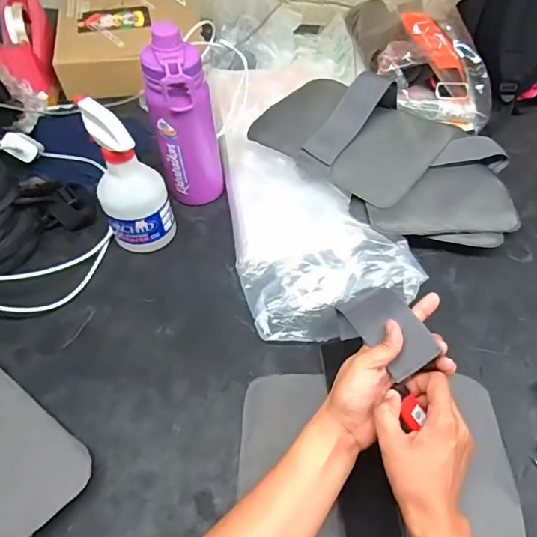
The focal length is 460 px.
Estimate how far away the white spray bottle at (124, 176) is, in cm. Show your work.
Edge pixels: (90, 97), (155, 250)
Physical span ≈ 20.4 cm
Span in pixels = √((155 - 90)² + (250 - 97)²) = 166 px
Depth = focal length × physical span / span in pixels = 460 × 20.4 / 166 = 56.5 cm
